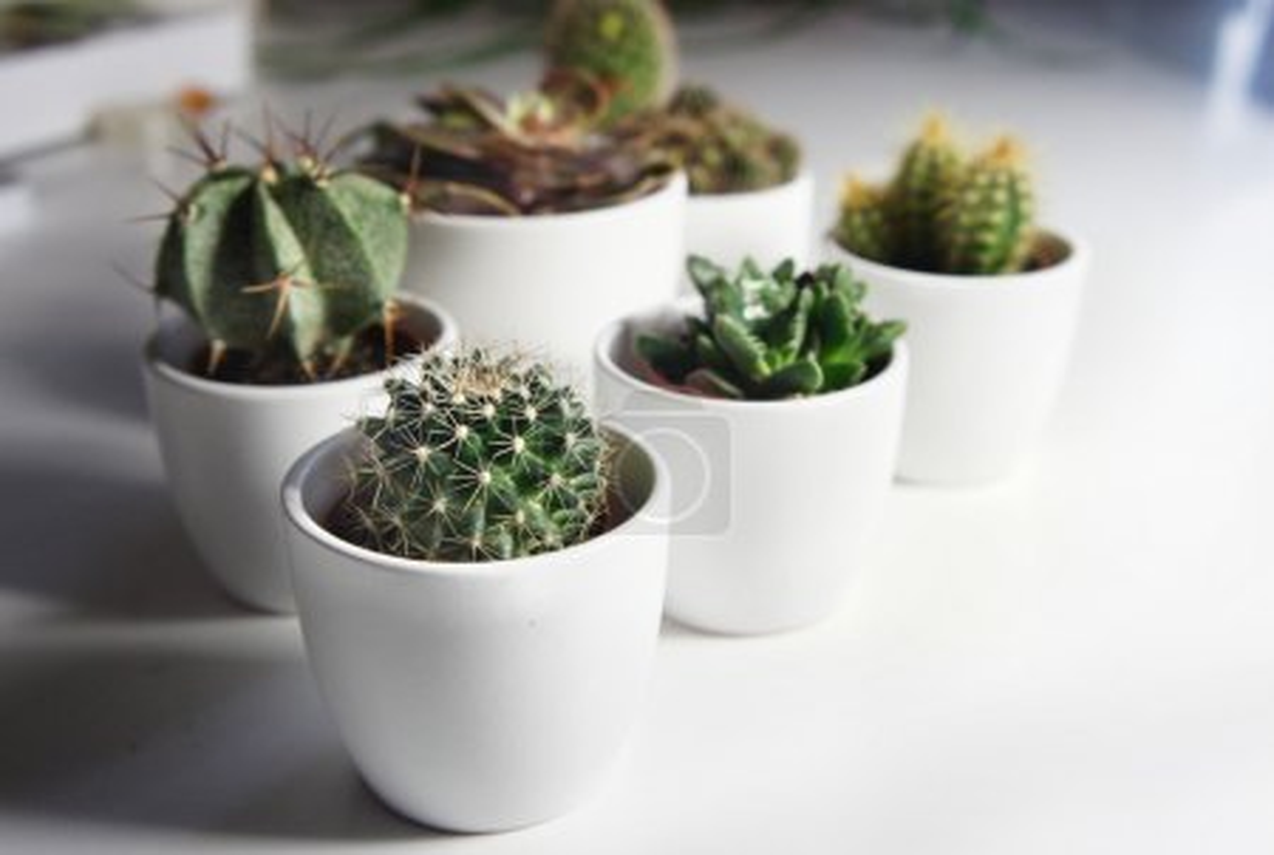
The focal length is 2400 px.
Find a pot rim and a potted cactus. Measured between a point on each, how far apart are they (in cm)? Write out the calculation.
Pot rim: pixel (451, 567), depth ≈ 43.3 cm
Potted cactus: pixel (270, 341), depth ≈ 52.7 cm
Offset across the image ≈ 6.5 cm
Depth offset = 52.7 - 43.3 = 9.4 cm
Total distance = √(offset across the image² + depth offset²) = √(6.5² + 9.4²) = 11.4 cm
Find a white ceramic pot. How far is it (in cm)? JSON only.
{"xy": [482, 652], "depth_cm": 43.7}
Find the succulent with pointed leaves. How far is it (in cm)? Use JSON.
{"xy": [513, 154], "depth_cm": 58.5}
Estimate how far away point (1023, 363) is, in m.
0.582
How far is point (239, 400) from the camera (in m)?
0.511
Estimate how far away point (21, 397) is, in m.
0.659
